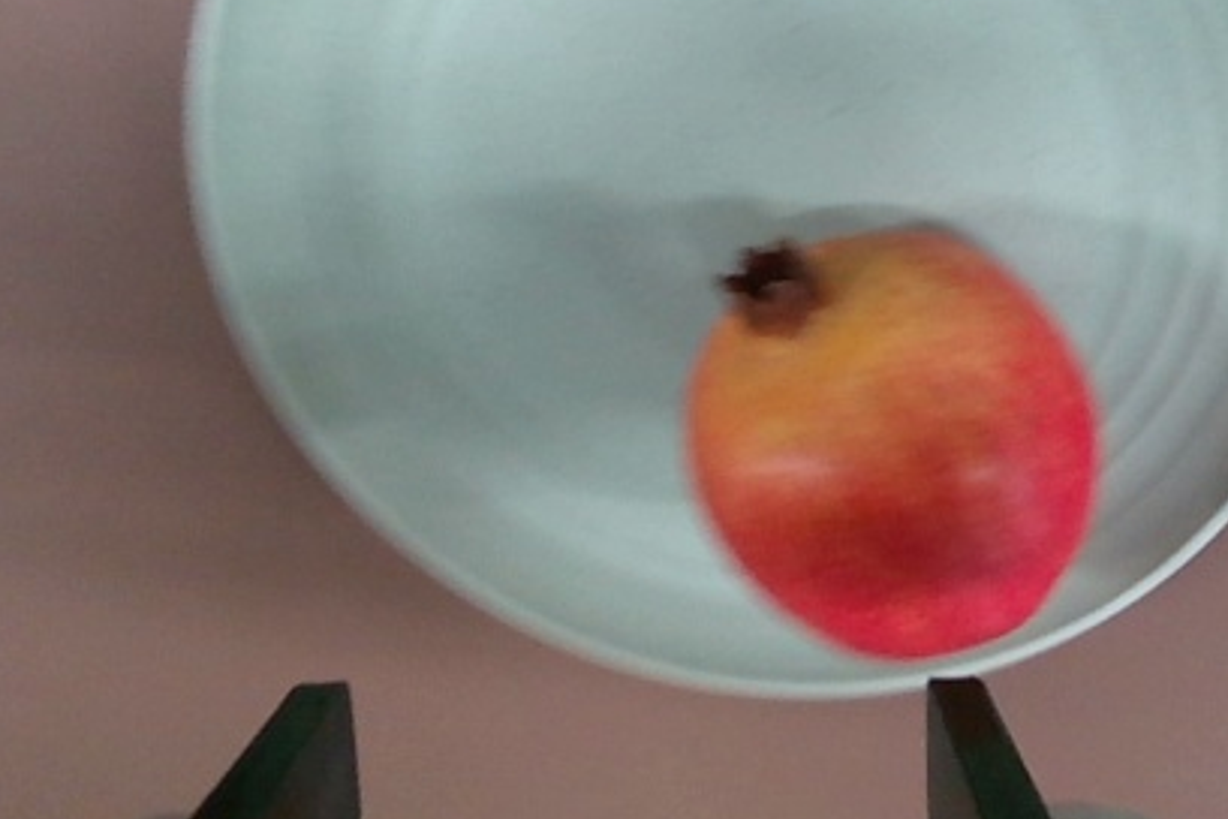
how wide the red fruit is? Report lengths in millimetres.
73 mm
